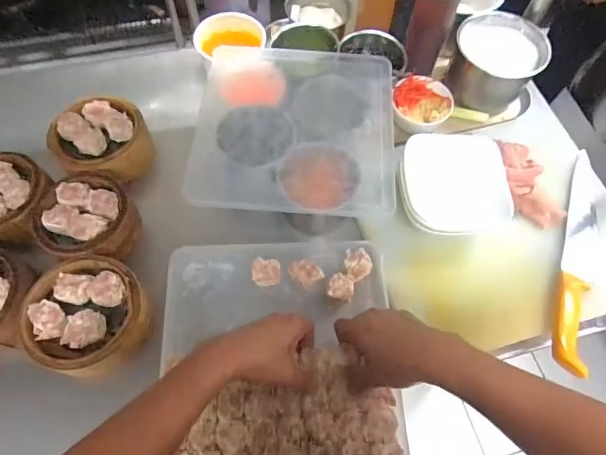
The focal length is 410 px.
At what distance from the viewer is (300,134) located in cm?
61.6

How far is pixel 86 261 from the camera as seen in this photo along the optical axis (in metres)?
0.549

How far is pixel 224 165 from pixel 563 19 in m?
1.400

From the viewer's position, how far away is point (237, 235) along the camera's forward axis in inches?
30.23

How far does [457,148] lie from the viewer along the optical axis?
1.970ft

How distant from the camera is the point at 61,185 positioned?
0.572m

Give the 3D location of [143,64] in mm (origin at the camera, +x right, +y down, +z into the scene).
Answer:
(-273, -279, 700)

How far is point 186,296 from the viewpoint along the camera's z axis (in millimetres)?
573

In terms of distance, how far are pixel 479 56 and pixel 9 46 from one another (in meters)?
1.751

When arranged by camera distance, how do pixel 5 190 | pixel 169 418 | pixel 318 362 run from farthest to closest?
pixel 5 190, pixel 318 362, pixel 169 418

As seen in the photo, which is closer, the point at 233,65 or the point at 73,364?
the point at 73,364

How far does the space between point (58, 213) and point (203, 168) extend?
20.4 centimetres

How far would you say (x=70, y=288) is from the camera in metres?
0.515

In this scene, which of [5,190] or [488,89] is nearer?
[5,190]

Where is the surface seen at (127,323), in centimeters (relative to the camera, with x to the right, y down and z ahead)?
(-22.0, 12.0, 51.3)

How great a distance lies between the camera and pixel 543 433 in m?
0.341

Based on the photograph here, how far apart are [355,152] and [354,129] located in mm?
41

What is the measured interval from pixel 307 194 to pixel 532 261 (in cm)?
33.9

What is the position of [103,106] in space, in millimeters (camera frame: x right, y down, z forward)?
(-313, -190, 643)

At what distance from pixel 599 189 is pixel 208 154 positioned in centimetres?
63.0

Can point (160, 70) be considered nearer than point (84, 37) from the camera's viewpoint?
Yes

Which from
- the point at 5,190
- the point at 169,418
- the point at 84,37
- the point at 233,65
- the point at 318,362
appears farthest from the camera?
the point at 84,37

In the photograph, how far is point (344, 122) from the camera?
62.2cm
